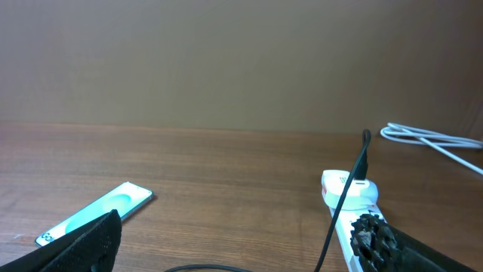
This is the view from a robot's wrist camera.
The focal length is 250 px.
Q: In 3D, how far are the fingertips from the phone seen at x=126, y=199, in inches? Round it. Answer in JSON.
A: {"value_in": 13}
